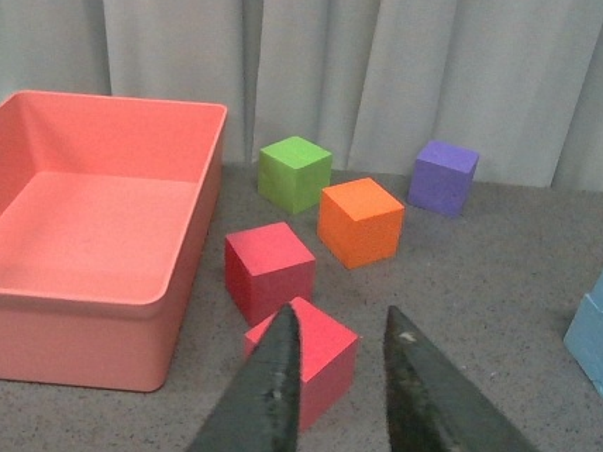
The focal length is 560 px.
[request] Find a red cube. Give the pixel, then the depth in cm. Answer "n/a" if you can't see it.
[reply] x=317, y=355, 39 centimeters
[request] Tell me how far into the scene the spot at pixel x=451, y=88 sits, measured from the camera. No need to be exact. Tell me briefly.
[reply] 68 centimeters.
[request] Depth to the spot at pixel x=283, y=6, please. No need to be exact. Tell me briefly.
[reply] About 61 centimeters.
